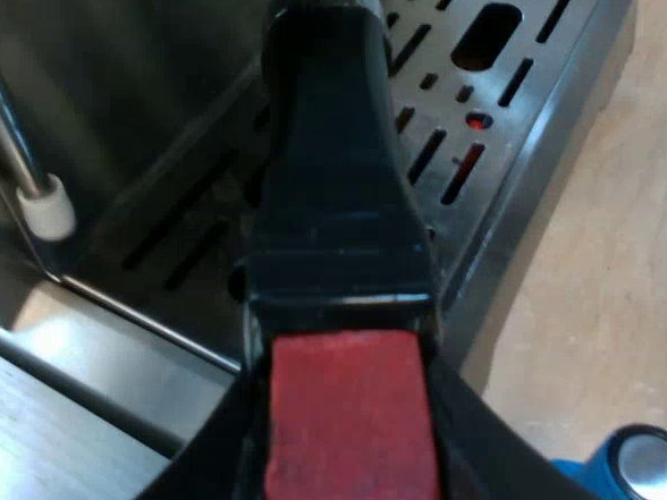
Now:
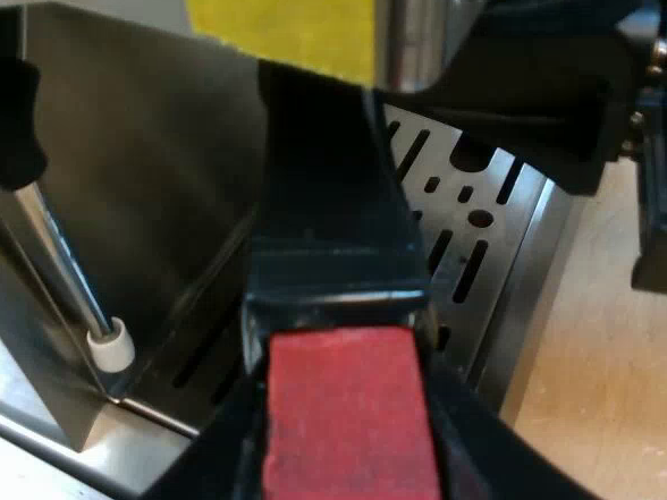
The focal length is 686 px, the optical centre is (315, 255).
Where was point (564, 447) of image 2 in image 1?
[546, 372]
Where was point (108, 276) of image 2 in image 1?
[46, 127]
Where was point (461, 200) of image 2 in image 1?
[458, 99]
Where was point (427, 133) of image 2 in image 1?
[427, 27]
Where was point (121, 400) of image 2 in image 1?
[63, 278]
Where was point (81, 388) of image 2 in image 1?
[13, 257]
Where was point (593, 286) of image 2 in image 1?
[593, 211]
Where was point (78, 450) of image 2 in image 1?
[10, 327]
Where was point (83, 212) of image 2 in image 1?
[14, 39]
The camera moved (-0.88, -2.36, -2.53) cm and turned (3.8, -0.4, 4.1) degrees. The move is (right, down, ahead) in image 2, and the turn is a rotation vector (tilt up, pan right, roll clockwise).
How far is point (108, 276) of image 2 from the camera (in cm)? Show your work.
In image 1: (46, 127)
Lens distortion: small
Without the rotation = (46, 127) rotated by (-3.8, 0.4, -4.1) degrees = (47, 193)
Disparity in y = 193 - 276 = -83 px
Pixels from centre = 193 - 255 = -62 px
Depth = (focal length * move down - pixels from centre * move ahead) / disparity = (686 * (-2.36) - (-62) * (-2.53)) / (-83) = (-1618.96 - 156.86) / (-83) = -1775.82 / (-83) = 21.4 cm
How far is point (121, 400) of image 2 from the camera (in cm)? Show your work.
In image 1: (63, 278)
Lens distortion: small
Without the rotation = (63, 278) rotated by (-3.8, 0.4, -4.1) degrees = (71, 341)
Disparity in y = 341 - 400 = -59 px
Pixels from centre = 341 - 255 = 86 px
Depth = (focal length * move down - pixels from centre * move ahead) / disparity = (686 * (-2.36) - 86 * (-2.53)) / (-59) = (-1618.96 - (-217.58)) / (-59) = -1401.38 / (-59) = 23.8 cm
